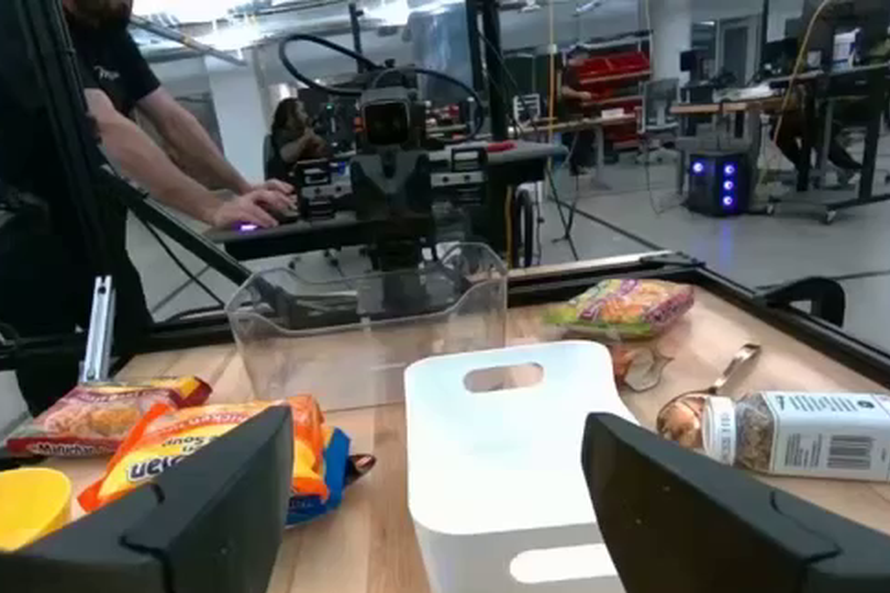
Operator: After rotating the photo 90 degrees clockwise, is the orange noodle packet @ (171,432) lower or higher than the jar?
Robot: higher
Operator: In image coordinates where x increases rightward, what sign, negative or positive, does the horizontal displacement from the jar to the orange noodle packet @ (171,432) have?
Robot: negative
